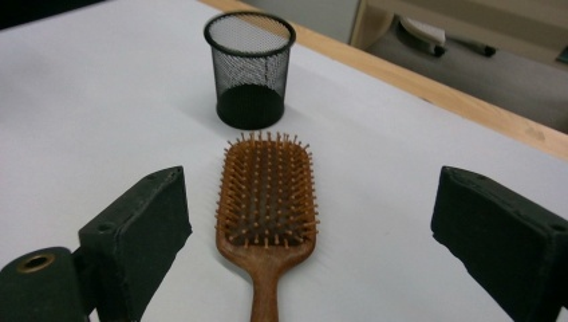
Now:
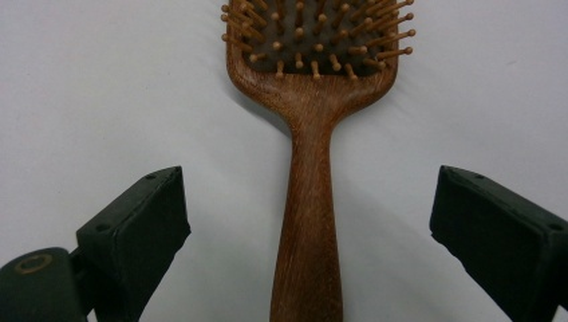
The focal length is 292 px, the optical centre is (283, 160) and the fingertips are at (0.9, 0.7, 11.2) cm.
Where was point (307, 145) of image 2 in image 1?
[262, 289]
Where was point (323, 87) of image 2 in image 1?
[272, 253]
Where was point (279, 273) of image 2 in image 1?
out of view
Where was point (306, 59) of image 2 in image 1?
[261, 237]
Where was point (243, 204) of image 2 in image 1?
out of view
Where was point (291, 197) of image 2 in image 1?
out of view
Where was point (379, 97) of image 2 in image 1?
[306, 257]
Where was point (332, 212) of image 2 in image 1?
out of view
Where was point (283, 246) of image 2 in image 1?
out of view
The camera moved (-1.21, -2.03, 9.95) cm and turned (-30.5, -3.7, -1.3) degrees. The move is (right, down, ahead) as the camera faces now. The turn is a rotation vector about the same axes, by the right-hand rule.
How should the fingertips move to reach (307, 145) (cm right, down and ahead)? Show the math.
In image 1: (262, 289)
Lens distortion: small
With the camera's turn undone = (262, 289) rotated by (30.5, 3.7, 1.3) degrees = (281, 125)
Disparity in x = 281 - 307 = -26 px
Pixels from centre = 281 - 283 = -2 px
Depth = (focal length × move right - pixels from centre × move ahead) / disparity = (292 × (-1.21) - (-2) × 9.95) / (-26) = (-353.32 - (-19.9)) / (-26) = -333.42 / (-26) = 12.8 cm
Right of the camera = (x - centre x) × depth / focal length = (307 - 283) × 12.8 / 292 = 1.1 cm
Down from the camera = (y - centre y) × depth / focal length = (145 - 160) × 12.8 / 292 = -0.7 cm
From the fingertips = (right, down, depth) - fingertips = (1.1, -0.7, 12.8) - (0.9, 0.7, 11.2) = (0.2, -1.4, 1.6) cm
Between the fingers? no
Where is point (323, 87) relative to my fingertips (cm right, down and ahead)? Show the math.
In image 1: (272, 253)
Lens distortion: small
With the camera's turn undone = (272, 253) rotated by (30.5, 3.7, 1.3) degrees = (291, 93)
Disparity in x = 291 - 323 = -32 px
Pixels from centre = 291 - 283 = 8 px
Depth = (focal length × move right - pixels from centre × move ahead) / disparity = (292 × (-1.21) - 8 × 9.95) / (-32) = (-353.32 - 79.6) / (-32) = -432.92 / (-32) = 13.5 cm
Right of the camera = (x - centre x) × depth / focal length = (323 - 283) × 13.5 / 292 = 1.8 cm
Down from the camera = (y - centre y) × depth / focal length = (87 - 160) × 13.5 / 292 = -3.4 cm
From the fingertips = (right, down, depth) - fingertips = (1.8, -3.4, 13.5) - (0.9, 0.7, 11.2) = (0.9, -4.1, 2.3) cm
Between the fingers? no
